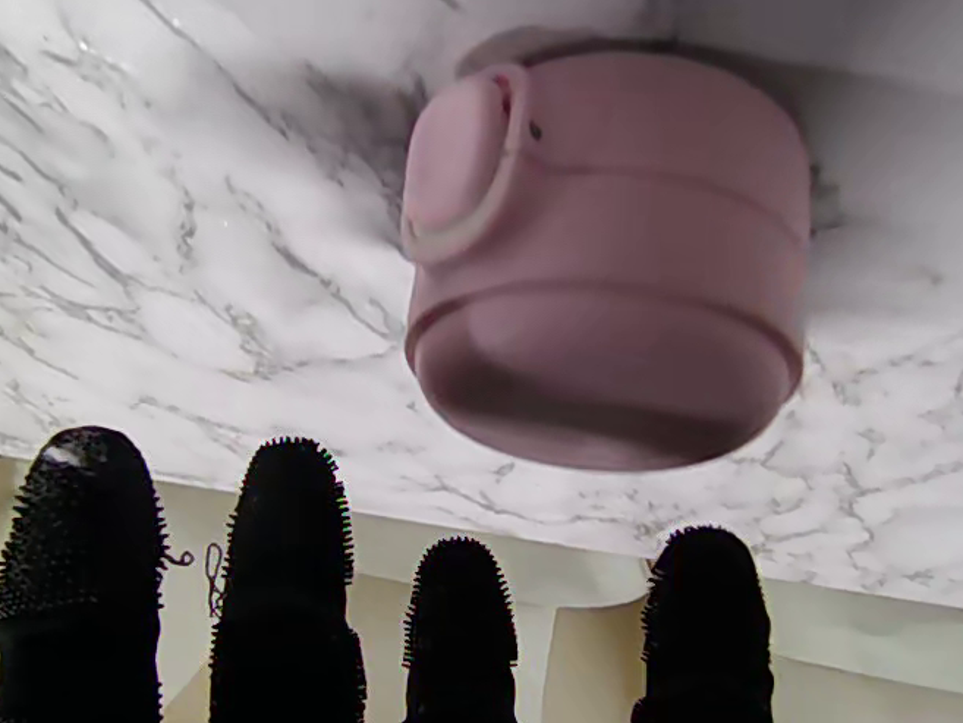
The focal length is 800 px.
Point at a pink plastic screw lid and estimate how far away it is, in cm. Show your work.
Location: (609, 167)
Edge pixels: (606, 53), (606, 468)
Size in pixels = 468 − 53 = 415 px
Actual size ≈ 6.0 cm
Distance from the camera = focal length × actual size / size in pixels = 800 × 6.0 / 415 = 11.6 cm
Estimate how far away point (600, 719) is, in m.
0.530
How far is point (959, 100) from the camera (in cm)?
11.6
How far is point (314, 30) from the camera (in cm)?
12.0
